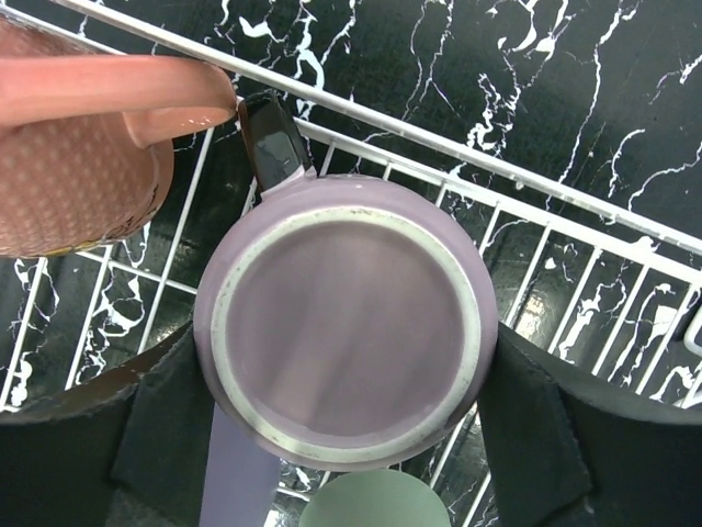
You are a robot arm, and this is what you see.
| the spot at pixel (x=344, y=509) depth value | 19.6 cm |
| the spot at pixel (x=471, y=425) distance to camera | 26.0 cm |
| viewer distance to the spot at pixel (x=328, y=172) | 23.3 cm |
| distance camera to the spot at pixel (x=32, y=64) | 10.1 cm |
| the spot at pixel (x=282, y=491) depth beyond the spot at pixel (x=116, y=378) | 17.5 cm |
